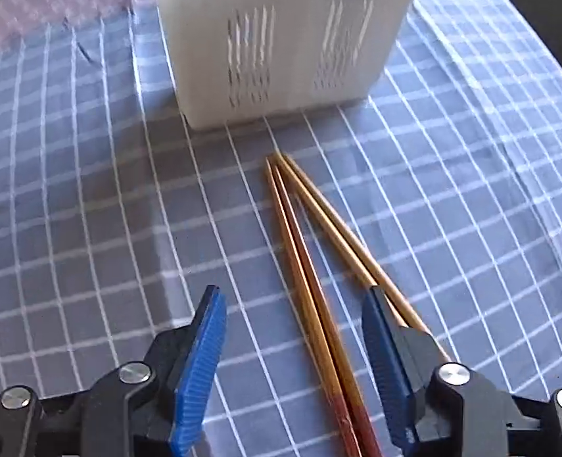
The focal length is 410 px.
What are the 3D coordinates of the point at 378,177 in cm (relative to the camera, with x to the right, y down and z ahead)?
(6.3, -3.2, 25.2)

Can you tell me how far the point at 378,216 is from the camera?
0.793ft

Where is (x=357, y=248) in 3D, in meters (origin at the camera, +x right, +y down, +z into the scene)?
(0.043, 0.011, 0.228)

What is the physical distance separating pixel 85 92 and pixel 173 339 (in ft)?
0.79

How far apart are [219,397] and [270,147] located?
15.3 centimetres

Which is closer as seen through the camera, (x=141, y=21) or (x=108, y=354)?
(x=108, y=354)

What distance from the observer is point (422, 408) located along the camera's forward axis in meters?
0.07

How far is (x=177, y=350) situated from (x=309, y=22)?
0.17m

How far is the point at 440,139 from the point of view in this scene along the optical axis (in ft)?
0.88

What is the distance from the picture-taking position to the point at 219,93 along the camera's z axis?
0.734 feet

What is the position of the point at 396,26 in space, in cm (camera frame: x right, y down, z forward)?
(6.6, -11.4, 20.3)

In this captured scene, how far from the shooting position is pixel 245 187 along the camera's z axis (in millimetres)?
243

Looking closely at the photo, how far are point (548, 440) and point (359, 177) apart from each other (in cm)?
20.7

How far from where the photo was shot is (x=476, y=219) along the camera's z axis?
0.25m

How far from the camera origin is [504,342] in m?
0.22

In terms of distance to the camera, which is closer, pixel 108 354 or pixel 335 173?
pixel 108 354

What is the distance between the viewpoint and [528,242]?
242 millimetres

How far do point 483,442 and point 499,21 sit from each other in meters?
0.42

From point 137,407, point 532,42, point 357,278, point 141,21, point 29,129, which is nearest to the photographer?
point 137,407

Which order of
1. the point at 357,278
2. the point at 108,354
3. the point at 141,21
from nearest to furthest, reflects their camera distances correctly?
the point at 108,354, the point at 357,278, the point at 141,21

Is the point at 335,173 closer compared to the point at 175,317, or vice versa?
the point at 175,317

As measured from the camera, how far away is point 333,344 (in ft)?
0.68
